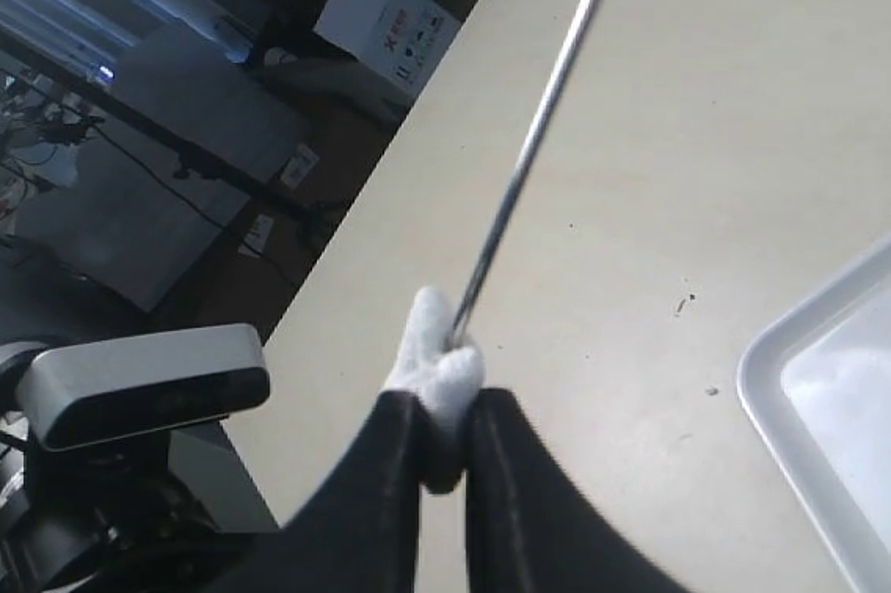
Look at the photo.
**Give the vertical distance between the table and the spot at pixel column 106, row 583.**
0.255 m.

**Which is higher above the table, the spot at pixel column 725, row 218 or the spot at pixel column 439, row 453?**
The spot at pixel column 439, row 453.

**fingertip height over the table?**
0.266 m.

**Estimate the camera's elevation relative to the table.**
0.338 m.

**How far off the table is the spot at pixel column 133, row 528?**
0.251 m.

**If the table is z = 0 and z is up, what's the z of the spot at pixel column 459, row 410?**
0.270 m.

